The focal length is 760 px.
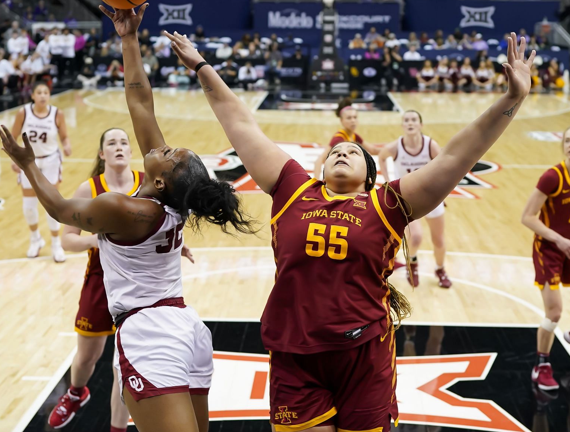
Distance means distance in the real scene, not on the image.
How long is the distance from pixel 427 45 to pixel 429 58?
0.85 m

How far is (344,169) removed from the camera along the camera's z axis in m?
2.90

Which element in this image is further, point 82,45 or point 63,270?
point 82,45

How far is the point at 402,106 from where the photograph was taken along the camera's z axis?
19.7m

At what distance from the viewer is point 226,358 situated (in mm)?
5608

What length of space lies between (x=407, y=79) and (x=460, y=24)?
5905 mm

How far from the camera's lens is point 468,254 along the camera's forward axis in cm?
816

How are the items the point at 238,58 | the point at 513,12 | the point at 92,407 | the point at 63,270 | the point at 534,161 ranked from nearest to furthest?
1. the point at 92,407
2. the point at 63,270
3. the point at 534,161
4. the point at 238,58
5. the point at 513,12

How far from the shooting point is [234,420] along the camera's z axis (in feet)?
15.7

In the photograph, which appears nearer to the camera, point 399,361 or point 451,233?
point 399,361

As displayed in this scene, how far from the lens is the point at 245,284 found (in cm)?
721

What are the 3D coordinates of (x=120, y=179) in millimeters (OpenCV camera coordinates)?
(-1023, -230, 4691)

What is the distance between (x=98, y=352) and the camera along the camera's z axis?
446cm

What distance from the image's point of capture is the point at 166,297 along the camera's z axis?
3.18m

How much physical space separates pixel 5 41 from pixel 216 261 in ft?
63.0

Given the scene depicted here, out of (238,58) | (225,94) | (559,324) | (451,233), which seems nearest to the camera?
(225,94)

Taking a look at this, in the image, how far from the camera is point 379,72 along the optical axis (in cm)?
2383

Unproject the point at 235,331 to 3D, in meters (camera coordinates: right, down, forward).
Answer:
(-0.40, 0.93, 6.10)

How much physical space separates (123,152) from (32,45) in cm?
2209

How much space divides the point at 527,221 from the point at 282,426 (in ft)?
9.69

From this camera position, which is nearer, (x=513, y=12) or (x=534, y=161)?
(x=534, y=161)

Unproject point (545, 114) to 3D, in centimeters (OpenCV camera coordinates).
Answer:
(625, -243, 1834)

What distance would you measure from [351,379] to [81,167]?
9.83m
